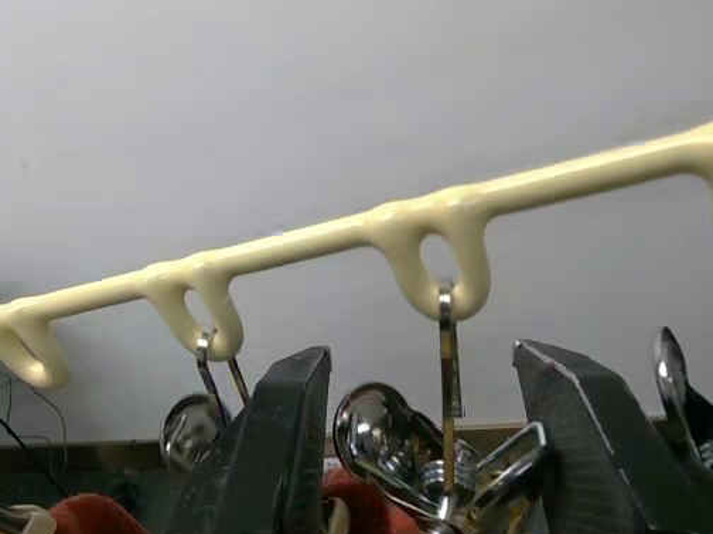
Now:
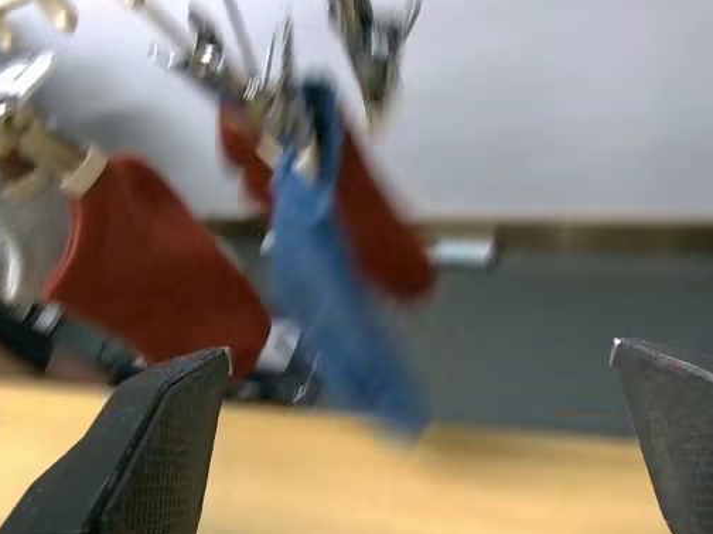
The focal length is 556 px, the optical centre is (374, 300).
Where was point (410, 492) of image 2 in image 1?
out of view
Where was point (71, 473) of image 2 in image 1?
on the gripper
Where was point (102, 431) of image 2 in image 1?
on the gripper
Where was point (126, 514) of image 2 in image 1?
on the gripper
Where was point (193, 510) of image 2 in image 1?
on the gripper
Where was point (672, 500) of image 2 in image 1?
on the gripper
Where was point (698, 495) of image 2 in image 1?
on the gripper
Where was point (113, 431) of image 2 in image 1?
on the gripper
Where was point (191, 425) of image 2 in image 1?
on the gripper
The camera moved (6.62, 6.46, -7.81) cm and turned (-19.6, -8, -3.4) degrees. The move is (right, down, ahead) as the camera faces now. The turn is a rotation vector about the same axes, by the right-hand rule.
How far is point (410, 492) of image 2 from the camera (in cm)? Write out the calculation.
Match in image 1: out of view, so can't triangulate
Depth ≈ 33.0 cm
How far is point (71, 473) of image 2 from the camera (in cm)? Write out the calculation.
Match in image 1: it moves with the camera, so can't triangulate
Depth ≈ 6.3 cm
